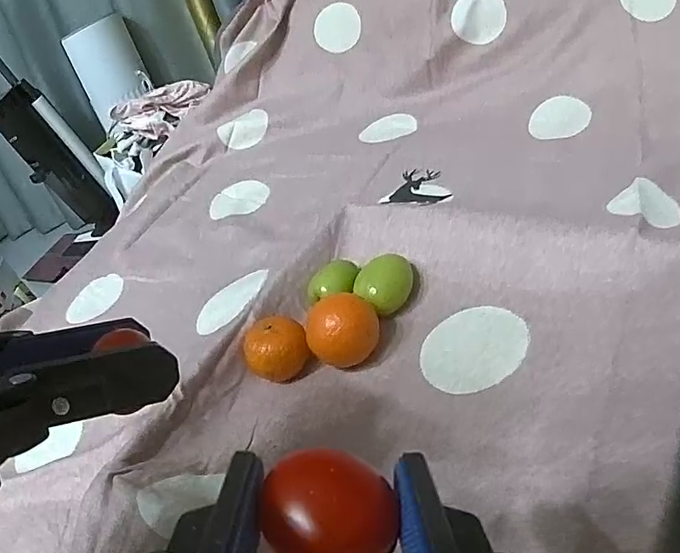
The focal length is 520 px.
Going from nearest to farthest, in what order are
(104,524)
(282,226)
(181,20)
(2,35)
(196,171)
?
(104,524)
(282,226)
(196,171)
(181,20)
(2,35)

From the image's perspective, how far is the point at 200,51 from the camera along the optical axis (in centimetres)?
124.8

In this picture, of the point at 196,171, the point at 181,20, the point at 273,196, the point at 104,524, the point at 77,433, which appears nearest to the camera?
the point at 104,524

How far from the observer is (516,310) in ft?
1.044

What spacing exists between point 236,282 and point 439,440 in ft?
0.722

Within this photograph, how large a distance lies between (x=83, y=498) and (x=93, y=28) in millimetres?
1143

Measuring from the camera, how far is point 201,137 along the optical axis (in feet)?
2.250

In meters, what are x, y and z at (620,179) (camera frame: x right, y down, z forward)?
(0.237, -0.088, 0.394)

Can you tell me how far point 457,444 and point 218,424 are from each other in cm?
15.3

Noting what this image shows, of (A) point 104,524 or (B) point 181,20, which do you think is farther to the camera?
(B) point 181,20

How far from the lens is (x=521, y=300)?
321 millimetres

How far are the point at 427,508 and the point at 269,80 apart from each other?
68.6cm

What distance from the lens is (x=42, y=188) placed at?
1.838 metres

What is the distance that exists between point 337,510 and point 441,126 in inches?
20.94

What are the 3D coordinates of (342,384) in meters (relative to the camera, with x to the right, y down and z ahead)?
(0.001, 0.067, 0.319)

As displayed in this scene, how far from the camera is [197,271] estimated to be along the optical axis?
18.47 inches

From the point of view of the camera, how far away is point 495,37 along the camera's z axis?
0.542 metres

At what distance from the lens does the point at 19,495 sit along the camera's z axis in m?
0.303

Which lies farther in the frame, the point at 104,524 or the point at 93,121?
the point at 93,121

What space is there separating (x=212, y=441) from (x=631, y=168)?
403 mm

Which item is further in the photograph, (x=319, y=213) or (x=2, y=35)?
(x=2, y=35)

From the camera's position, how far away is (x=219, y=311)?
0.385 metres

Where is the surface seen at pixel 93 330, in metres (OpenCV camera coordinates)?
(-0.086, 0.017, 0.168)
